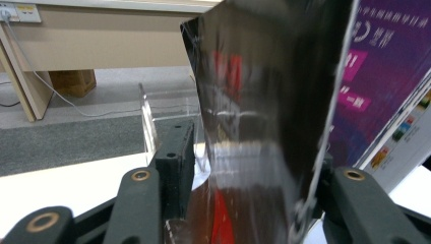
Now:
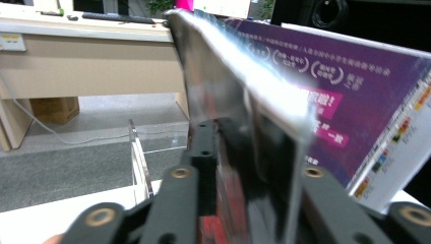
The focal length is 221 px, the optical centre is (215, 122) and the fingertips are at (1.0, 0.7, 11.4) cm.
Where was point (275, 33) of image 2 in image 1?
out of view
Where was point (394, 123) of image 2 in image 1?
[426, 82]
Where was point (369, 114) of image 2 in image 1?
[396, 73]
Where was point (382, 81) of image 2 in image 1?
[416, 34]
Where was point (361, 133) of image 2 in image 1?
[384, 95]
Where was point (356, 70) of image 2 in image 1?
[386, 23]
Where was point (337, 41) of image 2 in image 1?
out of view
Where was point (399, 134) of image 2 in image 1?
[429, 100]
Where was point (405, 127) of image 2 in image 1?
out of view
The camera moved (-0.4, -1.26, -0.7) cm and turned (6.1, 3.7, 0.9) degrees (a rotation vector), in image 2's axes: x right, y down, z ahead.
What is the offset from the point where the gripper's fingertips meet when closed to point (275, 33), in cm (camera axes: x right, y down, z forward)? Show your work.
Match in image 1: out of view, so can't triangulate
Depth ≈ 21.7 cm
Right of the camera = (x − centre x) × depth / focal length = (275 − 215) × 21.7 / 221 = 5.9 cm
Down from the camera = (y − centre y) × depth / focal length = (33 − 122) × 21.7 / 221 = -8.7 cm
Offset = (right, down, depth) − fingertips = (5.9, -8.7, 21.7) − (1.0, 0.7, 11.4) = (4.9, -9.4, 10.3) cm
If I closed now, would that point be between the fingertips? no
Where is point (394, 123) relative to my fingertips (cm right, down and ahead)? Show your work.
Match in image 1: (426, 82)
Lens distortion: small
Without the rotation = (426, 82) rotated by (-6.1, -3.7, -0.9) degrees = (397, 105)
Shift in y = 105 − 123 = -18 px
Pixels from centre = 105 − 122 = -17 px
Depth = (focal length × move down − pixels from centre × move ahead) / shift = (221 × (-1.26) − (-17) × (-0.7)) / (-18) = (-278.46 − 11.9) / (-18) = -290.36 / (-18) = 16.1 cm
Right of the camera ≈ 13.2 cm
Down from the camera ≈ 0.1 cm
Offset = (right, down, depth) − fingertips = (13.2, 0.1, 16.1) − (1.0, 0.7, 11.4) = (12.2, -0.6, 4.7) cm
If I closed now, would that point be between the fingertips? no
